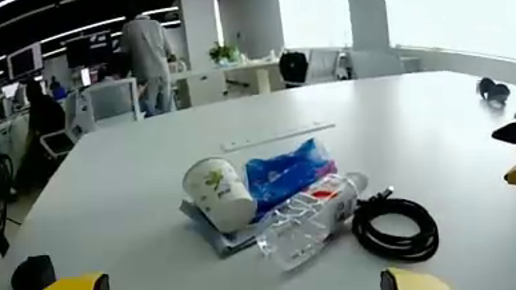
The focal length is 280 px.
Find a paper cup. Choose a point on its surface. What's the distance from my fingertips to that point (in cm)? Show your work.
Where the fingertips would meet: at (231, 265), depth ≈ 12.4 cm
Paper cup: at (214, 185), depth ≈ 32.9 cm
Ahead = object depth - fingertip depth = 32.9 - 12.4 = 20.5 cm
Right of the fingertips ≈ -2.4 cm
Down from the fingertips ≈ -1.8 cm
Distance = √(ahead² + right² + down²) = √(20.5² + (-2.4)² + (-1.8)²) = 20.7 cm
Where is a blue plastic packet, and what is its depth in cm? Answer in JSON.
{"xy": [276, 178], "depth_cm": 39.9}
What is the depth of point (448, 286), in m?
0.193
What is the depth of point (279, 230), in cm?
27.4
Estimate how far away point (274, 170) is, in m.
0.408
